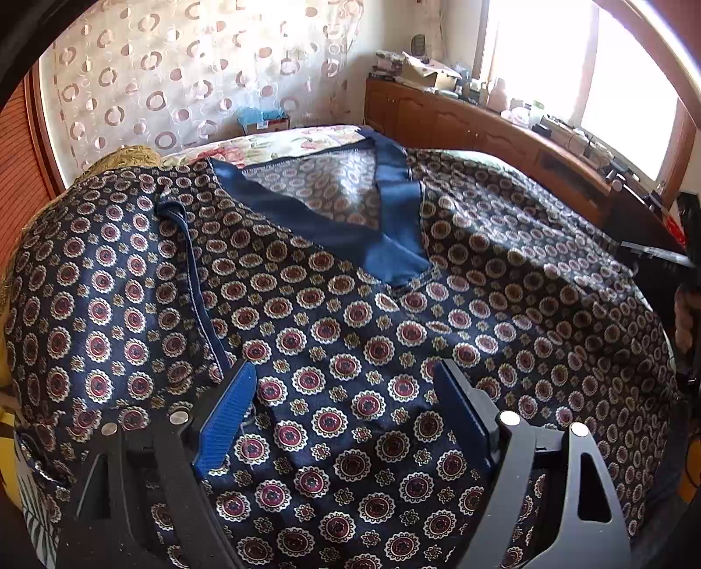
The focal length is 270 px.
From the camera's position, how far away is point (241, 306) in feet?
0.487

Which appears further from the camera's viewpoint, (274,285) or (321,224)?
(321,224)

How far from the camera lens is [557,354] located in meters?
0.135

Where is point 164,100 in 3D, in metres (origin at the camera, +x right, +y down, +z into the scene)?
(-1.164, -1.264, 1.111)

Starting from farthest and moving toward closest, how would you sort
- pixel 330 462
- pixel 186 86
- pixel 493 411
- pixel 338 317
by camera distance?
pixel 186 86, pixel 338 317, pixel 330 462, pixel 493 411

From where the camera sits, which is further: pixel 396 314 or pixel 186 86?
pixel 186 86

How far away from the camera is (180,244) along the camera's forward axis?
170mm

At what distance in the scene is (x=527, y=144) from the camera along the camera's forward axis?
918 mm

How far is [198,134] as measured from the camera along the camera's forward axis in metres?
1.425

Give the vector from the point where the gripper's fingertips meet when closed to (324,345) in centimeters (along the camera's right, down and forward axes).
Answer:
(-0.9, -0.9, 0.5)

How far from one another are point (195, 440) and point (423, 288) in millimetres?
143

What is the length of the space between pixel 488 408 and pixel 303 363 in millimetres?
87

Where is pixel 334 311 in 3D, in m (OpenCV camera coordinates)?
(-0.005, 0.009, 0.145)

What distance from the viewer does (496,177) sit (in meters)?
0.286

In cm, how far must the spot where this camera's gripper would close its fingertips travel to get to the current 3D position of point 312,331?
2.4

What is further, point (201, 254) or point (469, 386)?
point (201, 254)

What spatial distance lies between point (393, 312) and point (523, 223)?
202mm

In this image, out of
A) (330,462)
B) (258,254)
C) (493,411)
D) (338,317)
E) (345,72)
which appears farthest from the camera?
(345,72)

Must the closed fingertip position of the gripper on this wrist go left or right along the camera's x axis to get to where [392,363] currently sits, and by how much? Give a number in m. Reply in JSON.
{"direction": "right", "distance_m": 0.025}

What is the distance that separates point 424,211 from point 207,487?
0.763ft

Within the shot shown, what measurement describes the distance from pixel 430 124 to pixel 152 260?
1.744m

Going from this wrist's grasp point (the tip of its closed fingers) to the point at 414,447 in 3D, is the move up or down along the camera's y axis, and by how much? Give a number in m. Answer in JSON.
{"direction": "down", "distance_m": 0.035}

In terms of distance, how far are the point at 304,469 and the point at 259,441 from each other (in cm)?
2.3

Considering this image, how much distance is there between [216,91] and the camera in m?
1.271

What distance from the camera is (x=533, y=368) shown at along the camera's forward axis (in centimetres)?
13.0

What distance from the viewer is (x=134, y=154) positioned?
207 mm

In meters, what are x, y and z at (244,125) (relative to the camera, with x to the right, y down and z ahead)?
(-0.648, -1.112, 1.441)
